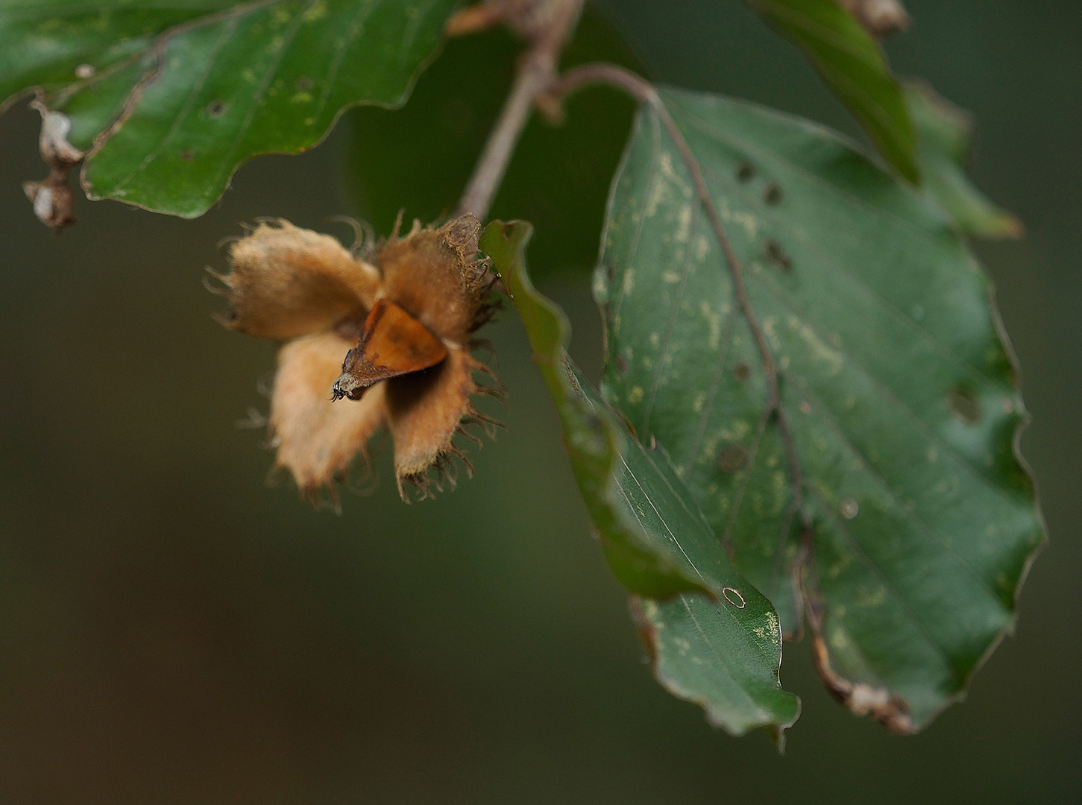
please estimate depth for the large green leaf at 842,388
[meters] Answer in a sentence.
In this image, the depth of the large green leaf at 842,388 is roughly 0.154 m.
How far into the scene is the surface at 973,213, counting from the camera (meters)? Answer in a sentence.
The camera sees the surface at 973,213 at a depth of 0.194 m.
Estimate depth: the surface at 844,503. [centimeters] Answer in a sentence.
The surface at 844,503 sits 15.2 cm from the camera.
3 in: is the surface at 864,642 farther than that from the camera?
yes
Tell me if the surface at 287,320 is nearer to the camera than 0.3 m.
yes
